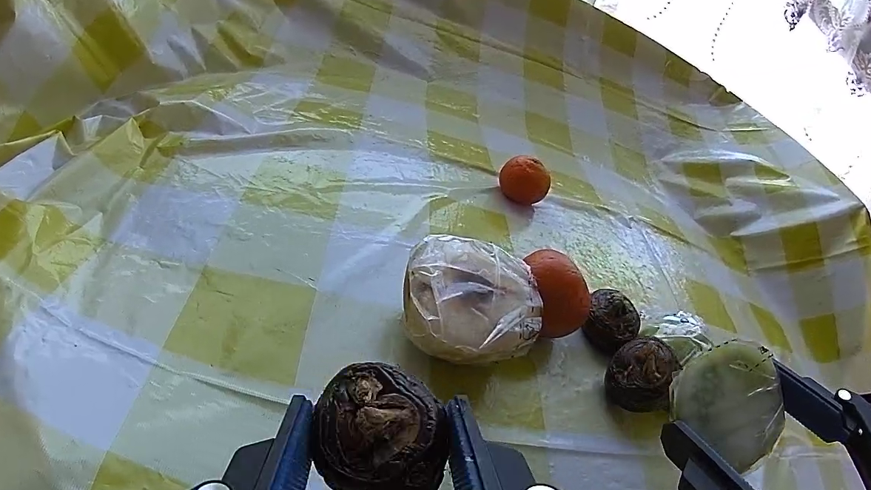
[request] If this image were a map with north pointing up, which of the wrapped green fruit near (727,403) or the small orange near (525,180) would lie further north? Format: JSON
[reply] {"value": "the small orange"}
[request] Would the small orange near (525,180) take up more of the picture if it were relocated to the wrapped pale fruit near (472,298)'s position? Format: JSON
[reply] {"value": "yes"}
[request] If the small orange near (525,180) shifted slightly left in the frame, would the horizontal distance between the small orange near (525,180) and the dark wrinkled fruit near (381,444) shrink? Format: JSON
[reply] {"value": "yes"}
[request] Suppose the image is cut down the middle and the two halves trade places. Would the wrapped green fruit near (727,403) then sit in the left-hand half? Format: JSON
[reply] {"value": "yes"}
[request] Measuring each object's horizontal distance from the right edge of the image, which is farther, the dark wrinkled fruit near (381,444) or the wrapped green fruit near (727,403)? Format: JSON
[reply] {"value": "the dark wrinkled fruit"}
